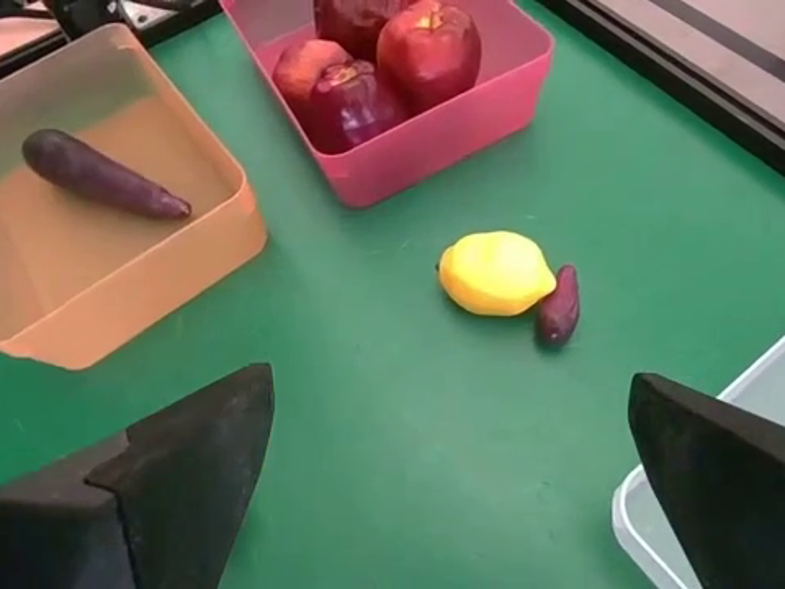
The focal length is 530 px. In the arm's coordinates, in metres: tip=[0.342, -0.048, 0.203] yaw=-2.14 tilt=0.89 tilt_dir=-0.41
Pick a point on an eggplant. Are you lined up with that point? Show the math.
Eggplant: at (556, 306)
Where the gripper would land, going straight down: (500, 519)
Offset right in the picture ≈ 0.043 m
Offset up in the picture ≈ 0.115 m
Picture right, in the arm's axes = (cos(yaw), sin(yaw)) = (cos(-2.14), sin(-2.14)) = (-0.539, -0.842)
Picture up, in the arm's axes = (-sin(yaw), cos(yaw)) = (0.842, -0.539)
Move = offset right × picture right + offset up × picture up = 0.043 × (-0.539, -0.842) + 0.115 × (0.842, -0.539) = (0.074, -0.098) m
Goal = tip + move = (0.342, -0.048) + (0.074, -0.098) = (0.416, -0.146) m
Distance to move = √(0.074² + (-0.098)²) = 0.123 m
Lined up (within 0.02 m)? 0.123 ≥ 0.02, so no
